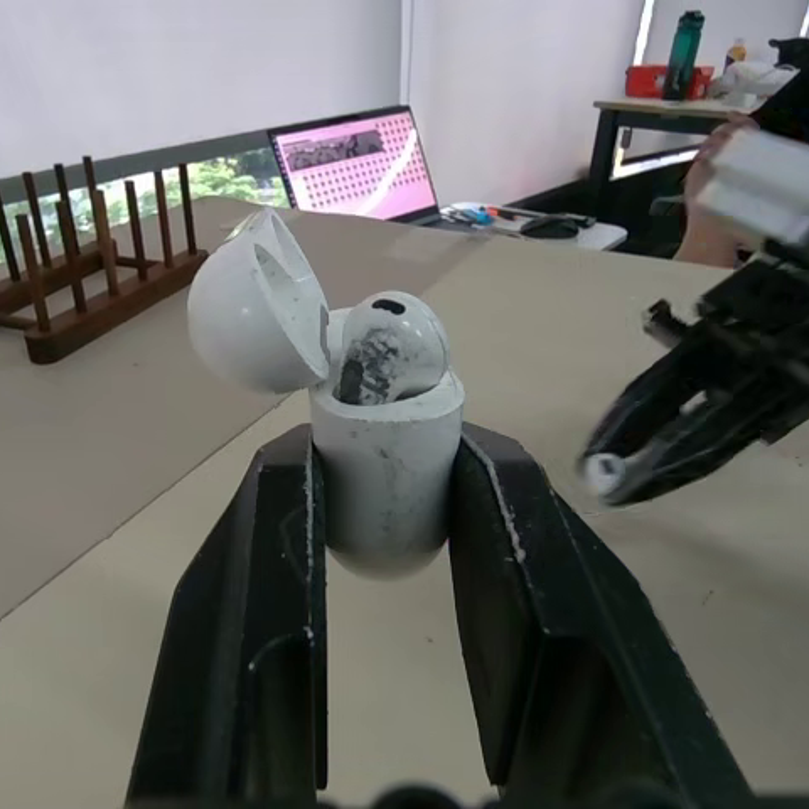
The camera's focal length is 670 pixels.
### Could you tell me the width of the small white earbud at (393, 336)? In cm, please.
1.3

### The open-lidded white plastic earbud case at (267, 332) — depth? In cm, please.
7.8

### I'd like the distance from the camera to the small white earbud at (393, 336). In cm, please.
8.4

